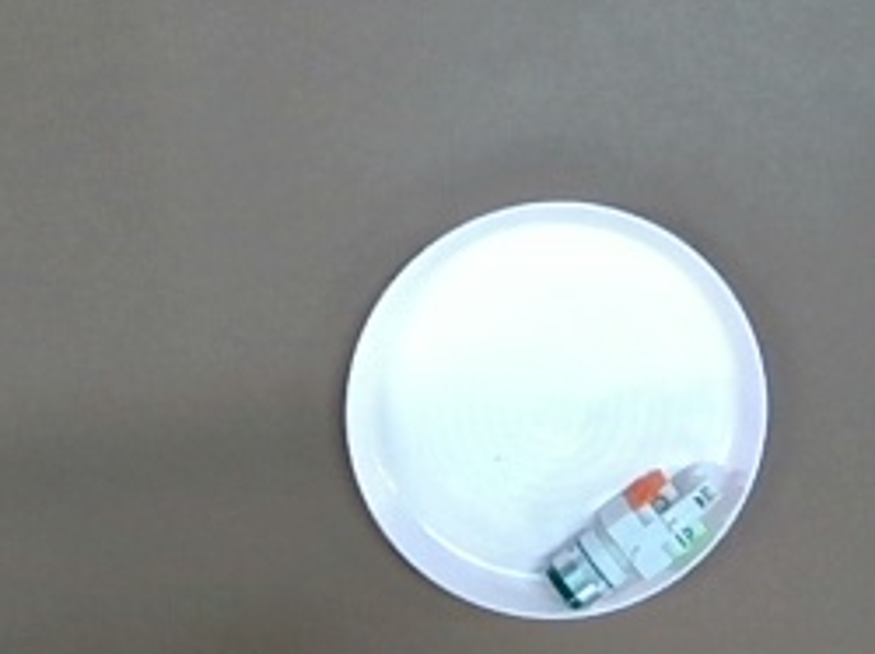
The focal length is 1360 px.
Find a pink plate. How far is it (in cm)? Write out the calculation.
Position in the image: (547, 365)
Edges: (344, 412), (768, 412)
Apparent span = 768 - 344 = 424 px
Real span ≈ 18.7 cm
Distance from the camera = focal length · real span / apparent span = 1360 · 18.7 / 424 = 60.0 cm
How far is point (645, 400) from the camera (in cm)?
60.8
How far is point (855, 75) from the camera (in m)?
0.582
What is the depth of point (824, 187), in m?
0.591
